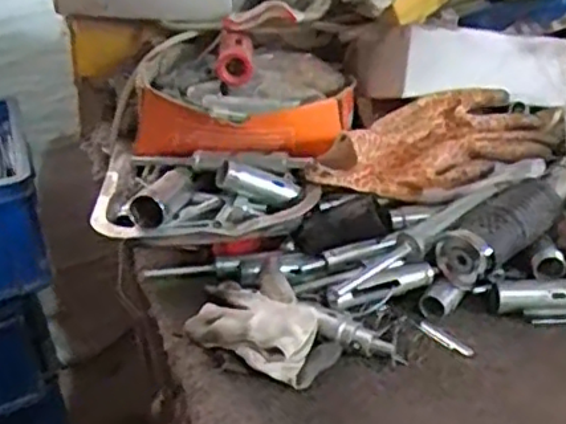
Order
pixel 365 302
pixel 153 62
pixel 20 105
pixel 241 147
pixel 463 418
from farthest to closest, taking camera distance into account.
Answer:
1. pixel 20 105
2. pixel 153 62
3. pixel 241 147
4. pixel 365 302
5. pixel 463 418

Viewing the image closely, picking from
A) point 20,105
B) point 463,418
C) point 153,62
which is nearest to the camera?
point 463,418

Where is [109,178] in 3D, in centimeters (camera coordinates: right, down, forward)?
(-14.9, -2.9, 63.6)

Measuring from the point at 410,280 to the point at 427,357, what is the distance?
6.2 cm

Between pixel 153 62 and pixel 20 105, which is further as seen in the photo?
pixel 20 105

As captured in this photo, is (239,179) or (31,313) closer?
(239,179)

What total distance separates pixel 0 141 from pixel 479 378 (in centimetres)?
74.6

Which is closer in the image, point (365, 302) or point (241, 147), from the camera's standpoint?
point (365, 302)

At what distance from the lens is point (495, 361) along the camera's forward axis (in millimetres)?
508

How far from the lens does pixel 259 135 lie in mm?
595

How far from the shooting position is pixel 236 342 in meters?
0.490

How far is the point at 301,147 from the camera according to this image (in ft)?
2.032

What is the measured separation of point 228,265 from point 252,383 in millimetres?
136

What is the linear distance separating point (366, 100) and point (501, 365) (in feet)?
0.940

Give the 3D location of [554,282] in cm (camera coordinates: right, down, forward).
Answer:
(20.0, 5.2, 54.8)

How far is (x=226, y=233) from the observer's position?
1.887 ft

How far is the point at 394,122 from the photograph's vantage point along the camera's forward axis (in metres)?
0.633

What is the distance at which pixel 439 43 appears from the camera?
0.632 meters

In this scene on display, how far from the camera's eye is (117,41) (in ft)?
2.426

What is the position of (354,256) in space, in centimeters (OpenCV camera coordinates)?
(5.5, 3.4, 57.1)

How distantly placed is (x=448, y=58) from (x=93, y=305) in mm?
938

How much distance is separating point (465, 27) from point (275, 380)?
35.2 cm

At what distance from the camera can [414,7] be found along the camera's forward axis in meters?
0.643
